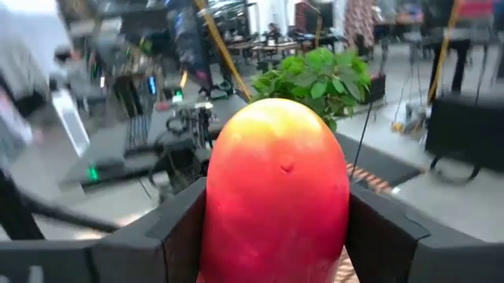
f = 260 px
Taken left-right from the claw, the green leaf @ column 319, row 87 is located 113 mm right.
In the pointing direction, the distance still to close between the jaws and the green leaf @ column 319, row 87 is 373 mm.
